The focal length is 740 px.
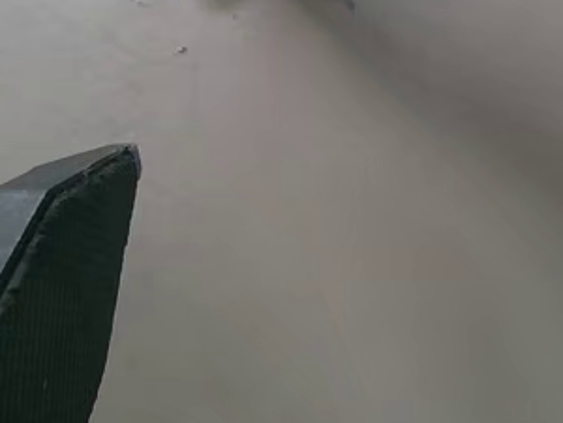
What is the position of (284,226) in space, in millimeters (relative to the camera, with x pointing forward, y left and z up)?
(164, -1, -3)

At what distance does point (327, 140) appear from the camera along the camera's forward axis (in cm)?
17.8

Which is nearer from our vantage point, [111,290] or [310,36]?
[111,290]

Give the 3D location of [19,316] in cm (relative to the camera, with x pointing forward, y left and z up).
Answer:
(6.8, 2.3, -0.9)

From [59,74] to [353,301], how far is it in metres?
0.090

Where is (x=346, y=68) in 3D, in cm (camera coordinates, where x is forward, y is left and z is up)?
(19.2, -1.7, 3.7)

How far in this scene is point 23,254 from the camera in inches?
2.77

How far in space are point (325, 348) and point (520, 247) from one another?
0.051m

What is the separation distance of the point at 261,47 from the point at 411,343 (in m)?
0.087

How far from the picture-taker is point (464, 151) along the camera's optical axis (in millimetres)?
180

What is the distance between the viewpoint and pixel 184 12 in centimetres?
19.7

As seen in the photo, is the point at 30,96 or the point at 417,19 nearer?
the point at 30,96

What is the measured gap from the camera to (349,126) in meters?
0.181

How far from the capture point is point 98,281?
0.284 feet

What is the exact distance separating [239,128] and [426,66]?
5.5 cm

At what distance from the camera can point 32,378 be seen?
0.230 feet

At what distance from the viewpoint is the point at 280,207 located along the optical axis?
16.6 cm

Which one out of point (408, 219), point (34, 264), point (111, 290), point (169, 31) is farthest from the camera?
point (169, 31)

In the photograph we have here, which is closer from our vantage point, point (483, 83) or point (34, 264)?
point (34, 264)

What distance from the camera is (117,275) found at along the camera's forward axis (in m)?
0.094

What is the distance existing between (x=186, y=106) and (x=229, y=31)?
0.094 ft

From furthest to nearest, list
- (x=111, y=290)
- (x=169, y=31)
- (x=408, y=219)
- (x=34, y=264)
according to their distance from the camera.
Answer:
(x=169, y=31), (x=408, y=219), (x=111, y=290), (x=34, y=264)

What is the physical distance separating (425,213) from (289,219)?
0.102 feet
